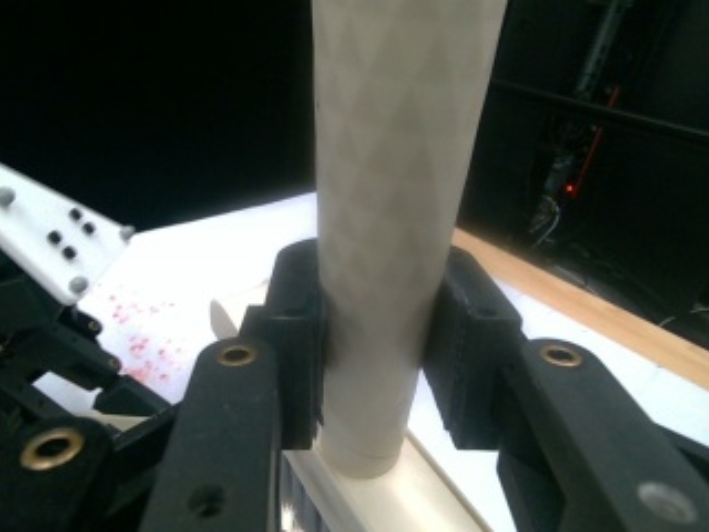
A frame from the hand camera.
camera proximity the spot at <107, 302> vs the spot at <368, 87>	the spot at <368, 87>
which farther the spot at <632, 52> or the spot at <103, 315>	the spot at <632, 52>
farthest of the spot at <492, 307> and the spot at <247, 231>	the spot at <247, 231>
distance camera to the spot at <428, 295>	84 mm
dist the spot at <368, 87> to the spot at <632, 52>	1985 mm
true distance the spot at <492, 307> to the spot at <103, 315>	340 mm
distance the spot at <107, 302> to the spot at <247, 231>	164 mm
